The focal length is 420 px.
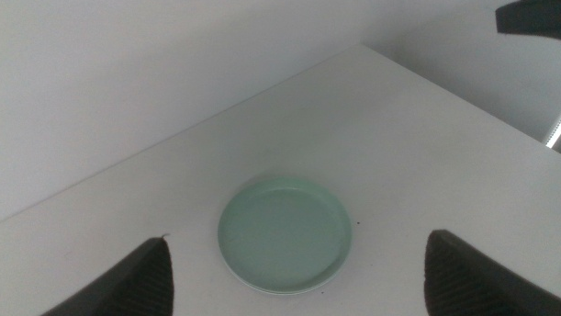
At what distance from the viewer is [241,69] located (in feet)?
2.561

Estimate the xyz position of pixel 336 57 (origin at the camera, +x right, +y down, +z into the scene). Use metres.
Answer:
(0.126, -0.226, 0.935)

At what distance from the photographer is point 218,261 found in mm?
587

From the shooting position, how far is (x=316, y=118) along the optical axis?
0.795m

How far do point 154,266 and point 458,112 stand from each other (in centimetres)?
77.8

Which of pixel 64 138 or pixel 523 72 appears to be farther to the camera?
pixel 523 72

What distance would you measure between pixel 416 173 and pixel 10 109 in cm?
59.4

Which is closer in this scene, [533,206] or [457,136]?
[533,206]

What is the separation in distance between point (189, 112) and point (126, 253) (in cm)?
27.7

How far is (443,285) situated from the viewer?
4.17 inches

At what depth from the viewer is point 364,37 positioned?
976 mm

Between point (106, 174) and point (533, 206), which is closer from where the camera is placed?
point (533, 206)

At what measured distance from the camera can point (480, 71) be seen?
895 mm

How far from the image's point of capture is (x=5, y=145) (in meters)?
0.569

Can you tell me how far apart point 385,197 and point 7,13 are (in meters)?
0.554

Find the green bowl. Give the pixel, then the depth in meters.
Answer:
(285, 233), 0.617 meters

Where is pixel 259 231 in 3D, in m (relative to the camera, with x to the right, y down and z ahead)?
(-0.031, 0.110, 0.621)

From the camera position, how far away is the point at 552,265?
0.567m
